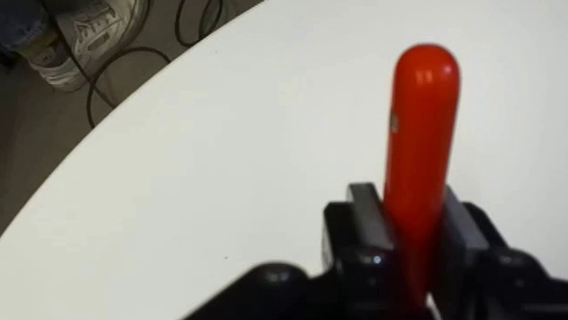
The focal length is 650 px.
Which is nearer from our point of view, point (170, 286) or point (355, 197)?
point (355, 197)

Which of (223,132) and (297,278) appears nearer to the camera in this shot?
(297,278)

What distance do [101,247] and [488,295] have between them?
0.302 m

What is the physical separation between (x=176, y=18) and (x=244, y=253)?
103.8 cm

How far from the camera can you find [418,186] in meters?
0.145

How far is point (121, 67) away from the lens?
133.0 cm

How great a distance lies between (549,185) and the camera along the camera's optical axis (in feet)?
1.012

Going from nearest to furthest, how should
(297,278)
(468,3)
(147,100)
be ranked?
(297,278), (468,3), (147,100)

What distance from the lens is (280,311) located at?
10.9 centimetres

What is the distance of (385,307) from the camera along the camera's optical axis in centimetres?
10.6

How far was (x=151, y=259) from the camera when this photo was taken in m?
0.370

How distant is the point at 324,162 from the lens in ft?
1.141

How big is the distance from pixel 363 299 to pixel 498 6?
10.27 inches

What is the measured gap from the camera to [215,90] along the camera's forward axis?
378 millimetres

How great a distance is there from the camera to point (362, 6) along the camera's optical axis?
358 millimetres

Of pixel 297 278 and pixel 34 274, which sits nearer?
pixel 297 278

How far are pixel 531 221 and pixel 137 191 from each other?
0.217 m

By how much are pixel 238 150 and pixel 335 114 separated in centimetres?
5.9

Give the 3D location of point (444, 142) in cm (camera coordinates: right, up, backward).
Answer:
(3.5, 0.4, -14.1)

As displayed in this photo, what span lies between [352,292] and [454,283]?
33mm

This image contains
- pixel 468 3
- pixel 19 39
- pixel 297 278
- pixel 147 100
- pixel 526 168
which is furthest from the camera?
pixel 19 39

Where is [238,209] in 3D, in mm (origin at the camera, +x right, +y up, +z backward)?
(-25, -28, -359)

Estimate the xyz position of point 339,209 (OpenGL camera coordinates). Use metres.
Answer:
(0.014, -0.012, -0.160)
